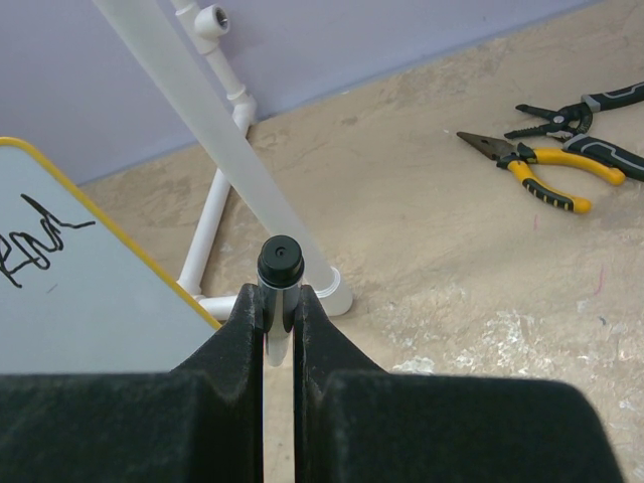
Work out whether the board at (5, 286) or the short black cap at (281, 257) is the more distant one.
board

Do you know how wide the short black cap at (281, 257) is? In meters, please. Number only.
0.010

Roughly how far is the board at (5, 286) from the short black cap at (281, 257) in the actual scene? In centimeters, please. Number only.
32.1

